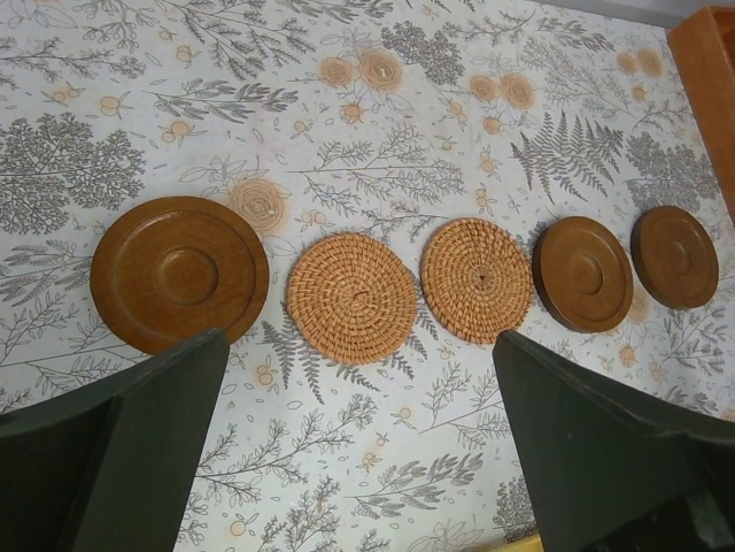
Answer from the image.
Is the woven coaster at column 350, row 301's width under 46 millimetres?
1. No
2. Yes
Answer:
1. No
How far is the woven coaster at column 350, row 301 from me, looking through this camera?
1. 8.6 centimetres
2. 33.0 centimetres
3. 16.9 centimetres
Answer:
2. 33.0 centimetres
